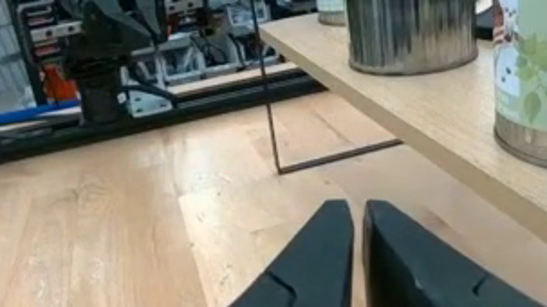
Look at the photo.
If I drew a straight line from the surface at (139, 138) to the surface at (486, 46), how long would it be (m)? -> 0.503
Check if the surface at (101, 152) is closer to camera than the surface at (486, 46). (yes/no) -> No.
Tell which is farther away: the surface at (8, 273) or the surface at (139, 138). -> surface at (139, 138)
